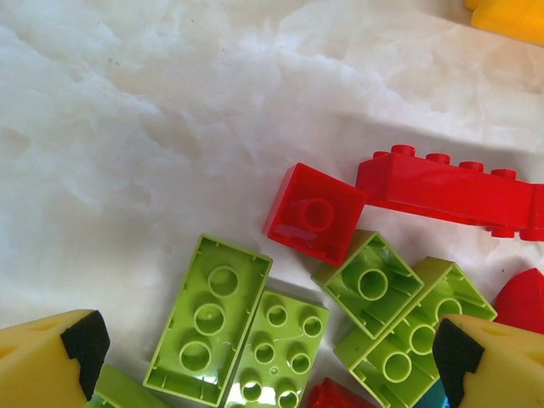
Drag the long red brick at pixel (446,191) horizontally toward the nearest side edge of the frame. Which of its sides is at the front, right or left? Right
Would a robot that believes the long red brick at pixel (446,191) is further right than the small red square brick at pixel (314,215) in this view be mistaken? No
